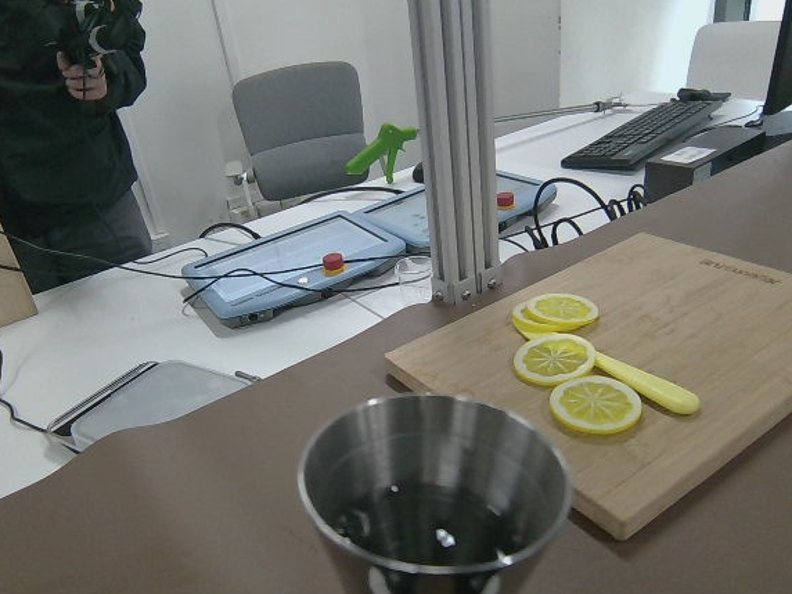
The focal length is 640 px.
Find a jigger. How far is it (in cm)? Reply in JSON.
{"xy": [438, 496], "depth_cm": 17.0}
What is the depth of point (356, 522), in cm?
16.2
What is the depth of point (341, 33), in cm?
250.2
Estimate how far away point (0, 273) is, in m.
0.955
